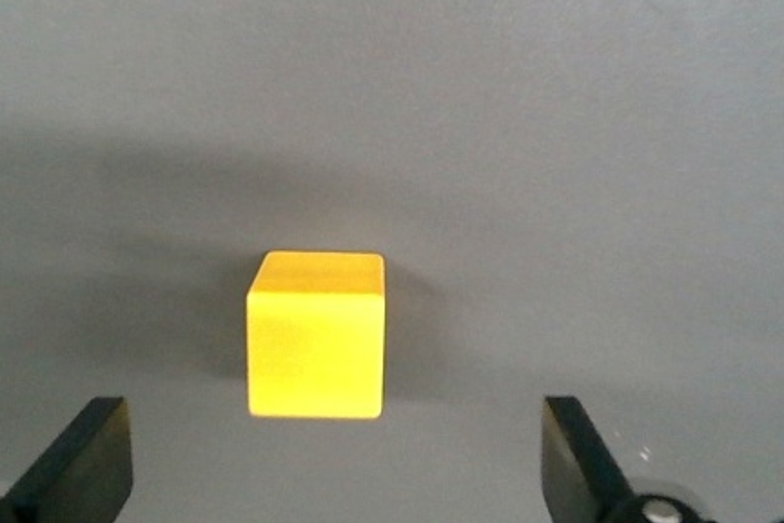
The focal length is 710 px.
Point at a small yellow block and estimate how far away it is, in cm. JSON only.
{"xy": [313, 302], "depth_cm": 25.2}
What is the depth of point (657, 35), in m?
0.285
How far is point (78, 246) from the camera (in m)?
0.301
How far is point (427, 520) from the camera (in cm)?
32.8
